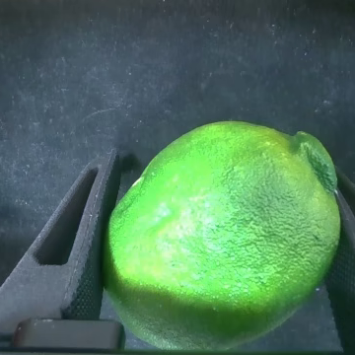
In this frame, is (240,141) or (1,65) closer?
(240,141)

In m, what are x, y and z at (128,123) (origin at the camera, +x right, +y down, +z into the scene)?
(-0.018, -0.020, 0.119)

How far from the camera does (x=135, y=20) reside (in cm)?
10.7

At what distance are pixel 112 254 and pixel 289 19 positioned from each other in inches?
3.65

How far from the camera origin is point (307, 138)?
92 mm

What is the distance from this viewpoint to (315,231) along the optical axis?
8.5 centimetres

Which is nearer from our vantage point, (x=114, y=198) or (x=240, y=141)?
(x=240, y=141)

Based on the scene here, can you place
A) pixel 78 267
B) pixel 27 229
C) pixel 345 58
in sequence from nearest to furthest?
pixel 78 267, pixel 345 58, pixel 27 229

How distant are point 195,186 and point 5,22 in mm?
87

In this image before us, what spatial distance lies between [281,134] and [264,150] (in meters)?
0.013

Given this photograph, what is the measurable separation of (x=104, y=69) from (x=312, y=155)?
0.244 ft

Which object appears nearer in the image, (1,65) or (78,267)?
(78,267)

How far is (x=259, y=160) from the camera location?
3.31 inches

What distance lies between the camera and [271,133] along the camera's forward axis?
93 millimetres

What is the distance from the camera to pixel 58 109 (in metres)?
0.119

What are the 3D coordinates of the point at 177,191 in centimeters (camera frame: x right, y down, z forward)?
(0.0, 0.4, 8.7)

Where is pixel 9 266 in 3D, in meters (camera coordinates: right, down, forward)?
(-0.075, 0.040, 0.143)

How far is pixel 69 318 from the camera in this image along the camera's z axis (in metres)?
0.073

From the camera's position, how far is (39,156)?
0.125 meters

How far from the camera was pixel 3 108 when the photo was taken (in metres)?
0.119

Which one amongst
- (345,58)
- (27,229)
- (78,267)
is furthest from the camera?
(27,229)
